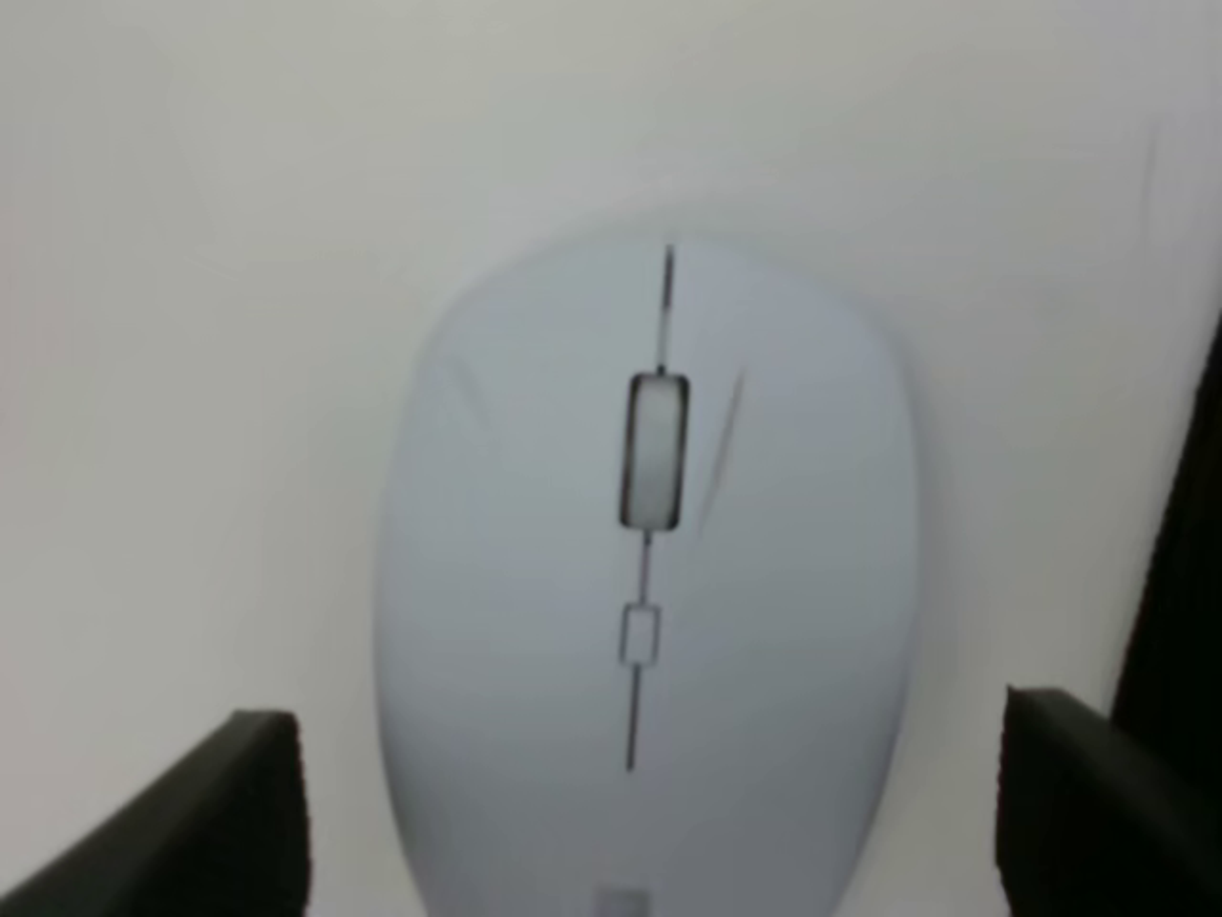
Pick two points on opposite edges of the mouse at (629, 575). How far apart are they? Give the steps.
Physical span ≈ 6.5 cm
Endpoints: (377, 575), (917, 575)
Span in pixels = 917 - 377 = 540 px
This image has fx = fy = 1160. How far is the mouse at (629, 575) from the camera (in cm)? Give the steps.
Depth = focal length · physical span / span in pixels = 1160 · 6.5 / 540 = 14.0 cm
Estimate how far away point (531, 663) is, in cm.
13.8
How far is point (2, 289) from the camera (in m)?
0.15
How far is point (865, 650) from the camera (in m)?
0.14
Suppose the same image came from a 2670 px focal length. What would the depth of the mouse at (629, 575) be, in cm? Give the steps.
Depth = focal length · physical span / span in pixels = 2670 · 6.5 / 540 = 32.1 cm
